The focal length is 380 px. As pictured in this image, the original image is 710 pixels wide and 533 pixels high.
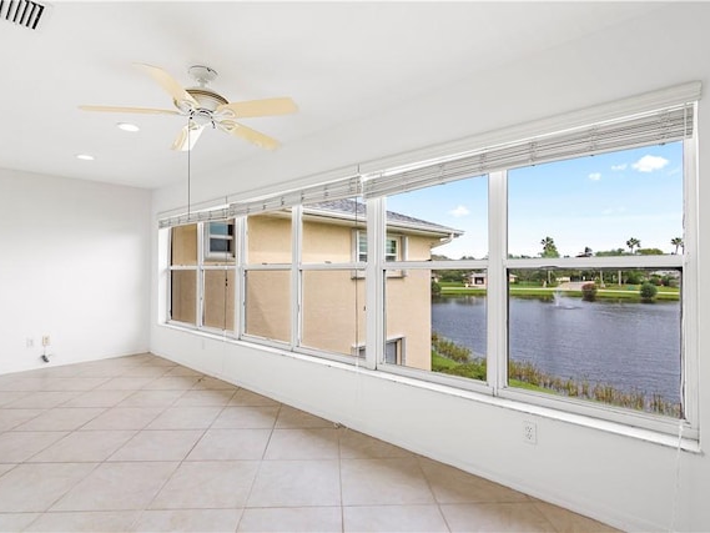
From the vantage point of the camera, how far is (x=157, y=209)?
18.1 ft

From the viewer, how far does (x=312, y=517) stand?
1950mm

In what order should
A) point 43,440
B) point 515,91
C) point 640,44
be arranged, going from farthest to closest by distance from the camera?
point 43,440 > point 515,91 > point 640,44

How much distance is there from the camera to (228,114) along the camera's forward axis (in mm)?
2205

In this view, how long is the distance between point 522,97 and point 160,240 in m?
5.11

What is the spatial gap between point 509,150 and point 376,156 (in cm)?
98

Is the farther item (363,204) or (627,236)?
(363,204)

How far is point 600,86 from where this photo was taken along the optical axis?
1.97 m

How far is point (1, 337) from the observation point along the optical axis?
4379mm

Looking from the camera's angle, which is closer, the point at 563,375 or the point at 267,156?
the point at 563,375

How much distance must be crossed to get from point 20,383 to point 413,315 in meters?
4.39

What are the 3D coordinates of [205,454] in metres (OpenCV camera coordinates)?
(-1.04, 1.30, 2.56)

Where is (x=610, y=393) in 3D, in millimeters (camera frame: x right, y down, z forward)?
(1380, 689, 2085)

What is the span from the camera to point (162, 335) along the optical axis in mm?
5294

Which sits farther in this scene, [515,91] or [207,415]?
[207,415]

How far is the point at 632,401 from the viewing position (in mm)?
2016

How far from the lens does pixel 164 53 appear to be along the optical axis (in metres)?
2.05

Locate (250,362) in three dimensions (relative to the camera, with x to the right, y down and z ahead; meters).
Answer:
(-1.11, 1.01, 3.93)

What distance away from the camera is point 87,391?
3.83 metres

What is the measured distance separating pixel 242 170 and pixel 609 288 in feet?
11.4

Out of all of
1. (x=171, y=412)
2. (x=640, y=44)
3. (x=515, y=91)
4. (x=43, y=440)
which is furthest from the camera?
(x=171, y=412)

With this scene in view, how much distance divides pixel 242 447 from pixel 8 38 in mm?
2801

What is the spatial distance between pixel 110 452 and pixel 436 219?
2841mm
